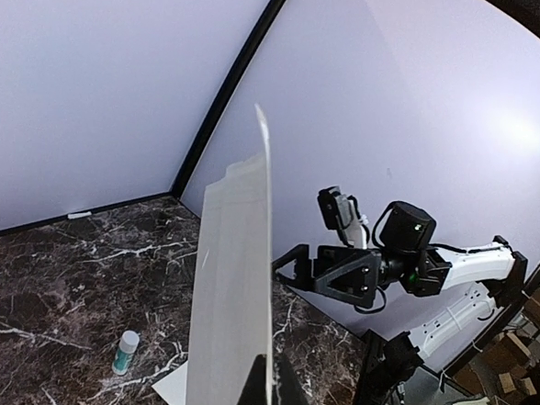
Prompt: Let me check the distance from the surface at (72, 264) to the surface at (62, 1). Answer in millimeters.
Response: 450

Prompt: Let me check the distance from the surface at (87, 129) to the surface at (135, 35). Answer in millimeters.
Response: 208

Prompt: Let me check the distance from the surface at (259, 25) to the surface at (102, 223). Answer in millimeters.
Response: 667

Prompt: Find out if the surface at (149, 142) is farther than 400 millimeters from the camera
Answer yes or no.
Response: Yes

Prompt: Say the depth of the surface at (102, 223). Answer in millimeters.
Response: 638

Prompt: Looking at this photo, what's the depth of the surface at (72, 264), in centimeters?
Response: 49.7

